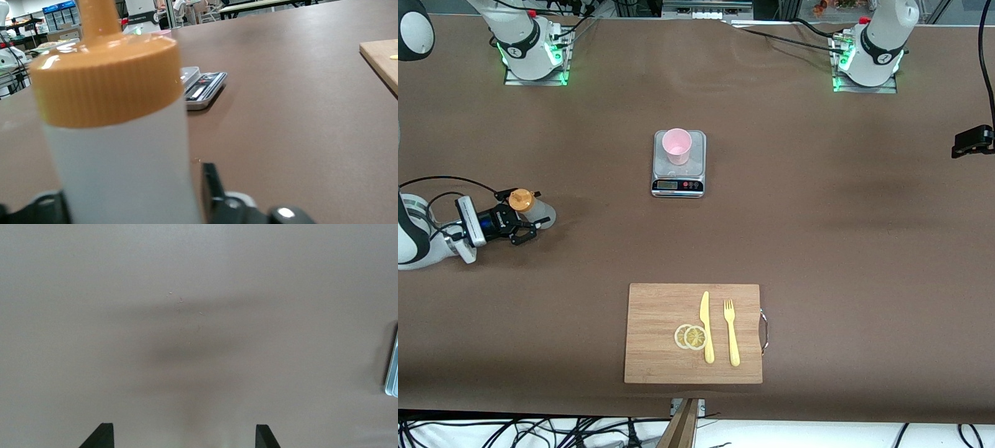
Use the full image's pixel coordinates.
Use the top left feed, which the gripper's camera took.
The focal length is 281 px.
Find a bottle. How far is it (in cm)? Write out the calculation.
Location: (116, 137)
Endpoints: (35, 98), (180, 79)
Apparent span = sqrt((180 - 35)^2 + (98 - 79)^2) = 146 px
Real span ≈ 5.4 cm
Depth = focal length * real span / apparent span = 281 * 5.4 / 146 = 10.4 cm
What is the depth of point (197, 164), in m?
0.300
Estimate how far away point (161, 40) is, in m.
0.107
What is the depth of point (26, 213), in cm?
10.8
